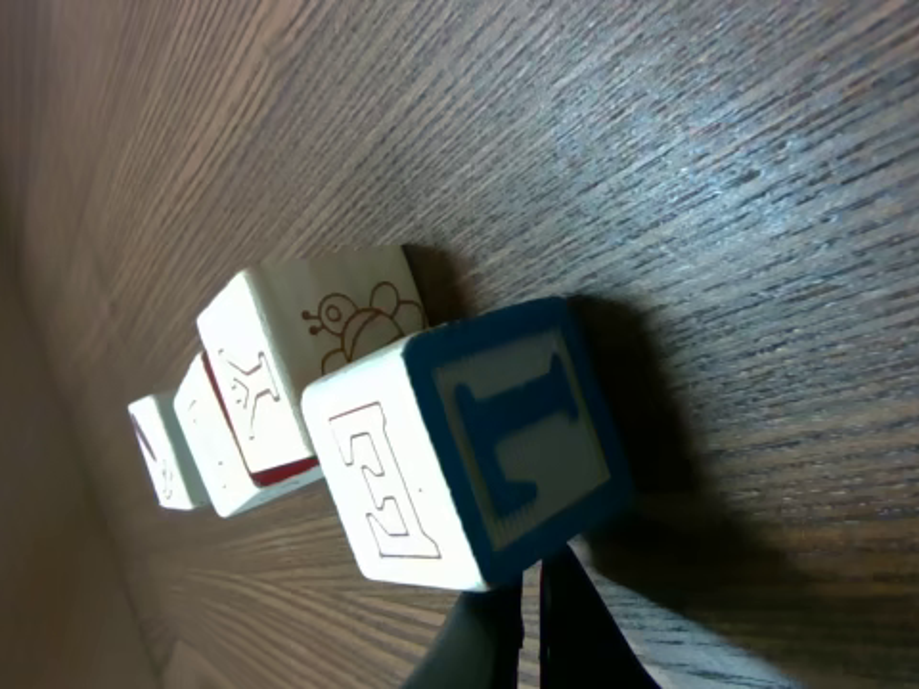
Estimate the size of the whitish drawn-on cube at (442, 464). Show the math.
Actual size ≈ 4.0 cm
Endpoints: (336, 502), (605, 408)
Size in the image = √((605 − 336)² + (502 − 408)²) = 285 px
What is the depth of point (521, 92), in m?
0.087
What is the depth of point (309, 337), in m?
0.097
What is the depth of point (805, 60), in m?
0.061
